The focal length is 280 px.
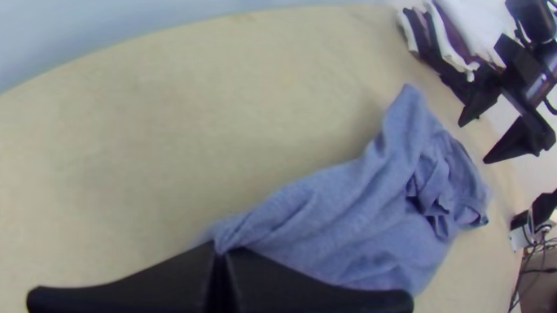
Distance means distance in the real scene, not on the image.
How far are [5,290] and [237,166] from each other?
0.257 meters

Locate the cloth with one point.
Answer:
[344,202]

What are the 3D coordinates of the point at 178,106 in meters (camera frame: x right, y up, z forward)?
(-0.104, 0.054, 0.283)

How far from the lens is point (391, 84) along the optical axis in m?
0.475

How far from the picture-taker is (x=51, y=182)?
0.194 meters

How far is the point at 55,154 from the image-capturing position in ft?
0.677

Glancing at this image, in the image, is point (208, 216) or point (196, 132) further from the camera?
point (196, 132)

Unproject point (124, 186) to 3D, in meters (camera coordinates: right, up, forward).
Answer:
(-0.136, -0.026, 0.222)

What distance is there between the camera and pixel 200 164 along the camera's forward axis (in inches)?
10.32

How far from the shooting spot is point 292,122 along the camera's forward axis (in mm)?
333

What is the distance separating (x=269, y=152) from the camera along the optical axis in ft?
0.981

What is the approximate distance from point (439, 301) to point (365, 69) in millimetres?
380

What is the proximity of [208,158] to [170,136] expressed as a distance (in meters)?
0.045

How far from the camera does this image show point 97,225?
0.197 meters

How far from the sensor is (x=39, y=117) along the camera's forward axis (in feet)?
0.701

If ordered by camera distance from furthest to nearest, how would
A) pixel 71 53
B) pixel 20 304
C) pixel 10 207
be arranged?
pixel 71 53 → pixel 10 207 → pixel 20 304

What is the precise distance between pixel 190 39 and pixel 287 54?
5.46 inches

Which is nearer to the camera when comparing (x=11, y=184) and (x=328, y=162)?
(x=11, y=184)
